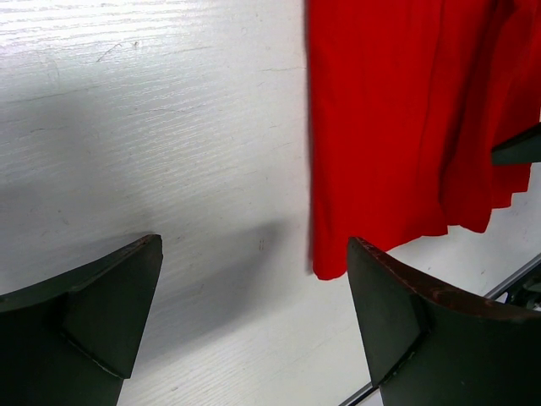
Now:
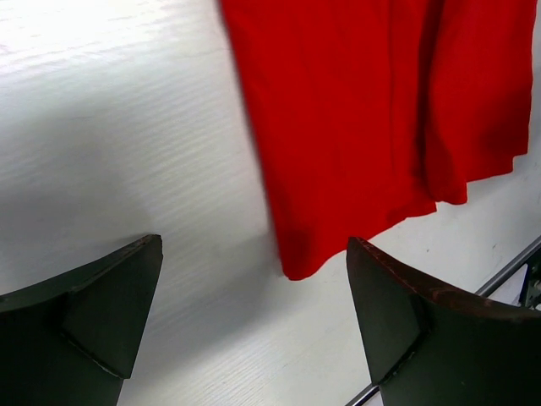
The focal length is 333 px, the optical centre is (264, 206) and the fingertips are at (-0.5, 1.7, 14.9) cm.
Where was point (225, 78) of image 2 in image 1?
[298, 92]
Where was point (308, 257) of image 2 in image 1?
[337, 260]
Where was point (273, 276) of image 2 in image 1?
[301, 274]
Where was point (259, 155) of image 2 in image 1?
[311, 163]
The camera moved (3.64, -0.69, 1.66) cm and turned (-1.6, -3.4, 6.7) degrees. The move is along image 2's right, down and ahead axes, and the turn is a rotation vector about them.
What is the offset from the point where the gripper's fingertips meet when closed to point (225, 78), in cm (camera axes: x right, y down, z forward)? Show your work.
Match in image 1: (298, 92)
Lens distortion: small
Without the rotation = (298, 92) rotated by (1.6, 3.4, -6.7) degrees = (304, 76)
Parallax in x = 304 - 225 = 79 px
Pixels from centre = 304 - 264 = 40 px
Depth = (focal length × move right - pixels from centre × move ahead) / parallax = (333 × 3.64 - 40 × 1.66) / 79 = (1212.12 - 66.4) / 79 = 1145.72 / 79 = 14.5 cm
Right of the camera = (x - centre x) × depth / focal length = (225 - 264) × 14.5 / 333 = -1.7 cm
Down from the camera = (y - centre y) × depth / focal length = (78 - 206) × 14.5 / 333 = -5.6 cm
Offset = (right, down, depth) - fingertips = (-1.7, -5.6, 14.5) - (-0.5, 1.7, 14.9) = (-1.2, -7.3, -0.4) cm
Between the fingers? no
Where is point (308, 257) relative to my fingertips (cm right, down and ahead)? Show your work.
Match in image 1: (337, 260)
Lens distortion: small
Without the rotation = (337, 260) rotated by (1.6, 3.4, -6.7) degrees = (363, 241)
Parallax in x = 363 - 308 = 55 px
Pixels from centre = 363 - 264 = 99 px
Depth = (focal length × move right - pixels from centre × move ahead) / parallax = (333 × 3.64 - 99 × 1.66) / 55 = (1212.12 - 164.34) / 55 = 1047.78 / 55 = 19.1 cm
Right of the camera = (x - centre x) × depth / focal length = (308 - 264) × 19.1 / 333 = 2.5 cm
Down from the camera = (y - centre y) × depth / focal length = (257 - 206) × 19.1 / 333 = 2.9 cm
Offset = (right, down, depth) - fingertips = (2.5, 2.9, 19.1) - (-0.5, 1.7, 14.9) = (3.0, 1.2, 4.2) cm
Between the fingers? no
